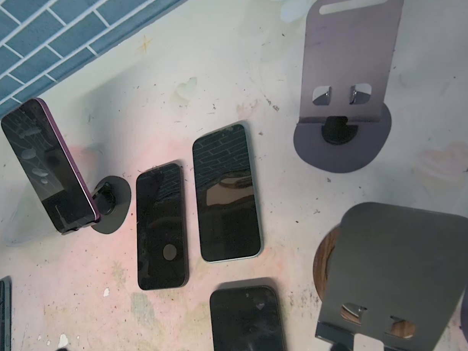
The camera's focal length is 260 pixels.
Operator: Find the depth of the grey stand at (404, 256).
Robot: I'd estimate 15.7 cm.
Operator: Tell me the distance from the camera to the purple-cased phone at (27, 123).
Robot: 30.1 cm, roughly.
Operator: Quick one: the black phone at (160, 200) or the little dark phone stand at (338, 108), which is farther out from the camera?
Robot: I'd go with the black phone.
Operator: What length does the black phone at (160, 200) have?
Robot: It's 14.7 cm long.
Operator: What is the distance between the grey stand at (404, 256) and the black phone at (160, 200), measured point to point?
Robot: ~25.4 cm
